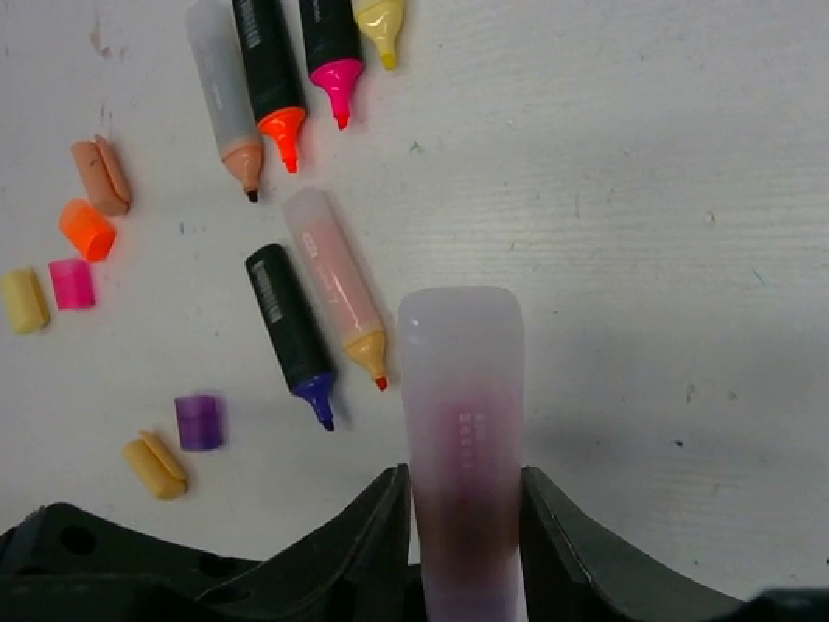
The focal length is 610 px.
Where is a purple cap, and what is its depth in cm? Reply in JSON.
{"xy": [198, 412], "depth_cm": 34.0}
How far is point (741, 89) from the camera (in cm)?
21.3
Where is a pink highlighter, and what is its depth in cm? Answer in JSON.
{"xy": [461, 335], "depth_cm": 12.7}
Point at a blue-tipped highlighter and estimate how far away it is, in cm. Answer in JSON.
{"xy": [294, 333], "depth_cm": 30.0}
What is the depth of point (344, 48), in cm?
26.8
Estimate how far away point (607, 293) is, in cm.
24.4
